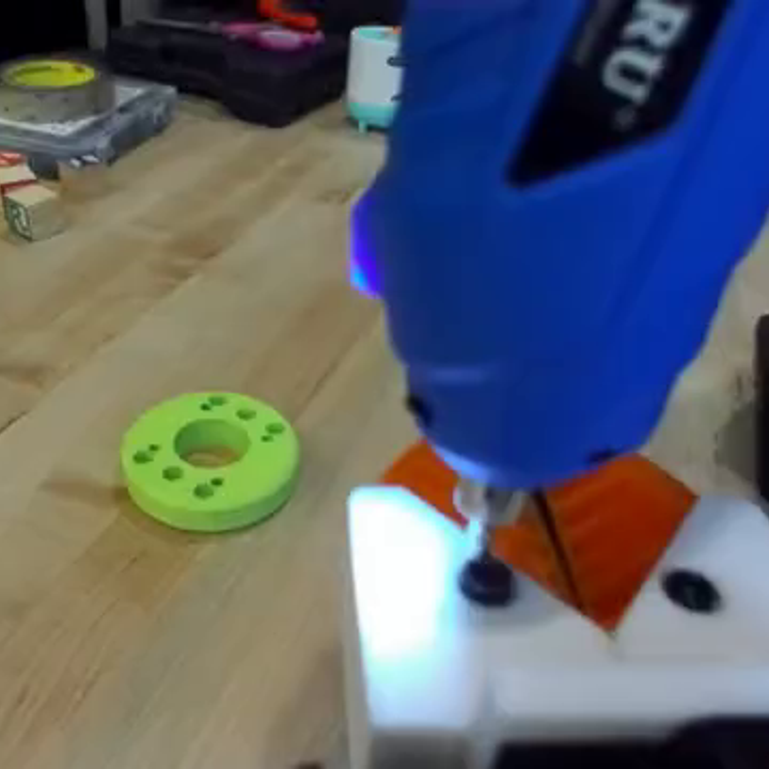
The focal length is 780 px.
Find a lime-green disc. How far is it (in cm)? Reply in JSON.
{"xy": [208, 447], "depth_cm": 41.0}
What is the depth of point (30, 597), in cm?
33.4
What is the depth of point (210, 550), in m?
0.36
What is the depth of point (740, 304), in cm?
58.3
